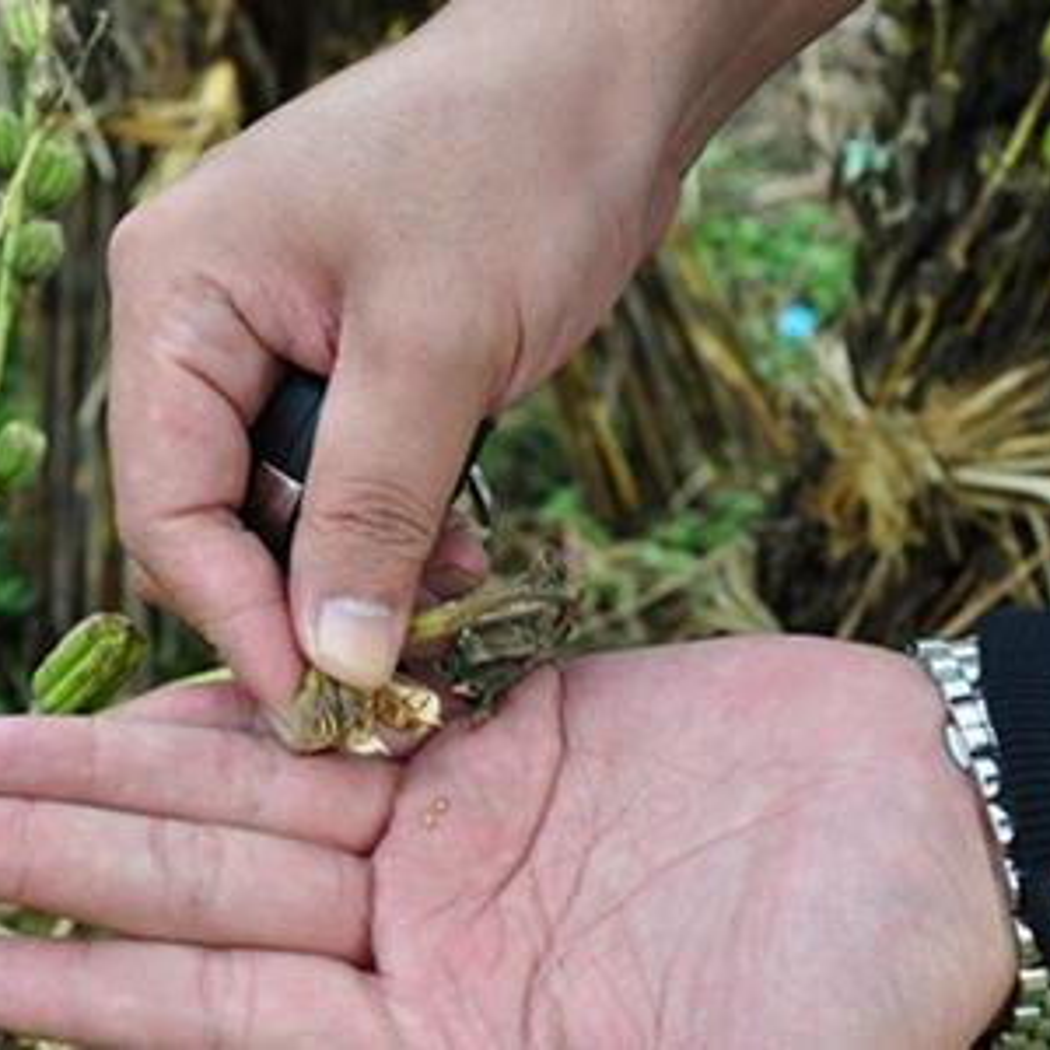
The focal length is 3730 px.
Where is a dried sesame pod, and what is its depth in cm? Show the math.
Position in the image: (89, 666)
Endpoints: (36, 708), (138, 631)
Size in pixels = √((138 - 36)² + (708 - 631)²) = 128 px
Physical size ≈ 2.1 cm
Depth = focal length × physical size / size in pixels = 3730 × 2.1 / 128 = 61.2 cm
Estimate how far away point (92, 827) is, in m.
0.613
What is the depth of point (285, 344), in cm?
65.7
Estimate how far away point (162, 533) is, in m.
0.644
